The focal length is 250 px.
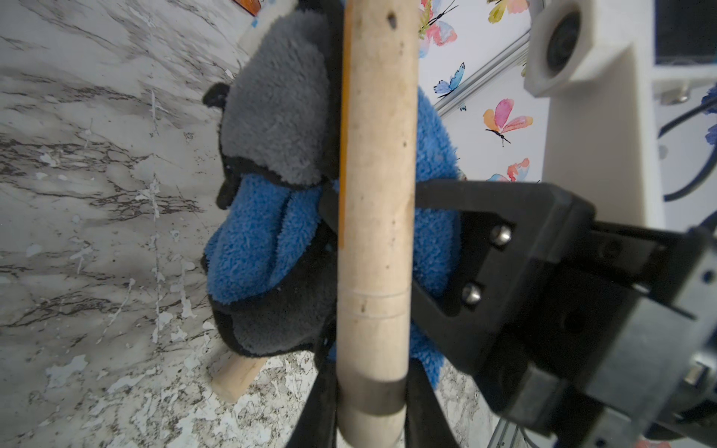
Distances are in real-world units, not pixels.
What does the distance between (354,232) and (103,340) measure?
190mm

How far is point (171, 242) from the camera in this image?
19.9 centimetres

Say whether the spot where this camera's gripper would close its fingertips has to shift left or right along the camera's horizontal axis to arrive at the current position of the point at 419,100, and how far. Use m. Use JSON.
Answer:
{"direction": "right", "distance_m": 0.018}

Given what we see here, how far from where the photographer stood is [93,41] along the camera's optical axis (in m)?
0.210

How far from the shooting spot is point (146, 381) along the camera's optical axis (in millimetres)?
161

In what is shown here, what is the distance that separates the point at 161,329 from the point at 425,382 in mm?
192

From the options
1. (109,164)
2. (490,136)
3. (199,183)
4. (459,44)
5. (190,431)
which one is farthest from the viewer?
(490,136)

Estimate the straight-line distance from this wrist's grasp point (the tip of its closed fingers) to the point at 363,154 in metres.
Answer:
0.075

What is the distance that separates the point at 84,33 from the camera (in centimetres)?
20.7

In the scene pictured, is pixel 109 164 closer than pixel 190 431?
No

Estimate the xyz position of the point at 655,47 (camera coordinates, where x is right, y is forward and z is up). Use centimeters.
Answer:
(8.2, 7.1, 4.8)

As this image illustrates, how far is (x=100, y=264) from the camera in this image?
0.540 feet

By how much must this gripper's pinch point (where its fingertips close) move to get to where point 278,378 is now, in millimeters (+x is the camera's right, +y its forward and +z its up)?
(-74, 127, -74)

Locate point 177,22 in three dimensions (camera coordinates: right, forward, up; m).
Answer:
(-0.206, 0.281, 0.216)

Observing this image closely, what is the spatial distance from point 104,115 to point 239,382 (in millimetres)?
219

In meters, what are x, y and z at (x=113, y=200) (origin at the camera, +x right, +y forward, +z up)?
(-0.180, 0.182, 0.019)

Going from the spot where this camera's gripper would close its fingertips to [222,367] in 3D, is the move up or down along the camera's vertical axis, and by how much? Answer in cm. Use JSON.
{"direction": "down", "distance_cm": 4.7}

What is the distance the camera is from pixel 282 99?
0.239ft

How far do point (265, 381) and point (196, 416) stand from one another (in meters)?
0.052

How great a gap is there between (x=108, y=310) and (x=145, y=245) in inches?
1.77

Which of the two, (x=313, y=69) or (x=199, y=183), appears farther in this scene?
(x=199, y=183)

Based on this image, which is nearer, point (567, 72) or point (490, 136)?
point (567, 72)

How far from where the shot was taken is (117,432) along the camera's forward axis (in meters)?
0.145

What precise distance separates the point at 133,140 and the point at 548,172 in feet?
0.946

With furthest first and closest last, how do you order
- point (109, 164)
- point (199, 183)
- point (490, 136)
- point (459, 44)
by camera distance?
point (490, 136), point (459, 44), point (199, 183), point (109, 164)

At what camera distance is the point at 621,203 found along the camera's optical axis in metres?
0.082

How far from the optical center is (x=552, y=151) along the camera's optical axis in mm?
109
